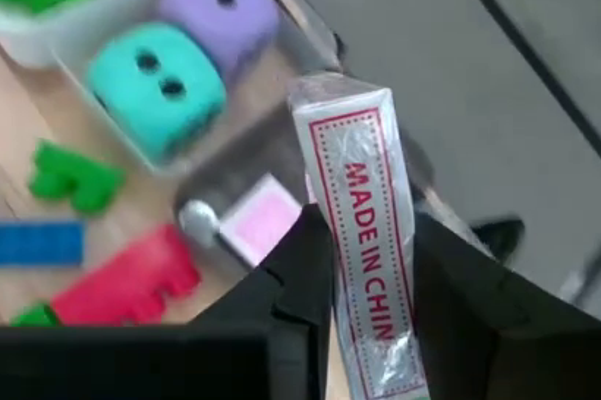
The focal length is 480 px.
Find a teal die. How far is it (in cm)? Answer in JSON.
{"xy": [154, 81], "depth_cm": 34.6}
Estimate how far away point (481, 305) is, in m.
0.064
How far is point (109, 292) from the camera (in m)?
0.341
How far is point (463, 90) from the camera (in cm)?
177.6
